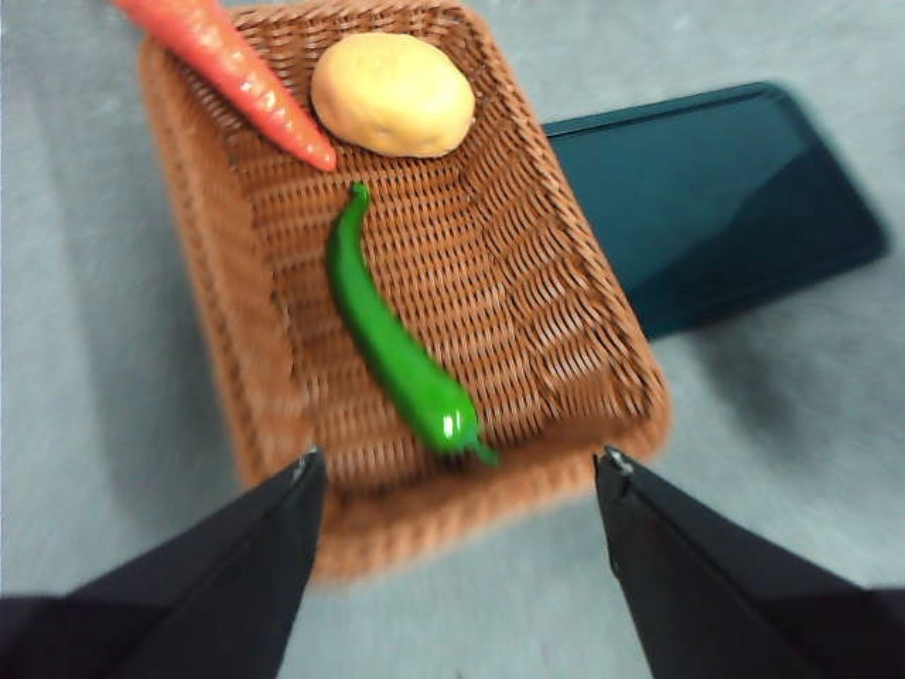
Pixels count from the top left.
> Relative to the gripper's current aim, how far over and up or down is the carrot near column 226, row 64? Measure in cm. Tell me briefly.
Jog 11.7 centimetres left and 8.8 centimetres up.
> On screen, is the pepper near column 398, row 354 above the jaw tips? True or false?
True.
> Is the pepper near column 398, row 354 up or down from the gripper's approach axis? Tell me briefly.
Move the gripper down.
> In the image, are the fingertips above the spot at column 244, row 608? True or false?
True.
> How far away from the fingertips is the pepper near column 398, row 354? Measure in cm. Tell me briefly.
It's 18.0 centimetres.
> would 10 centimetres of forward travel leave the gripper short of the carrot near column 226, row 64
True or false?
true
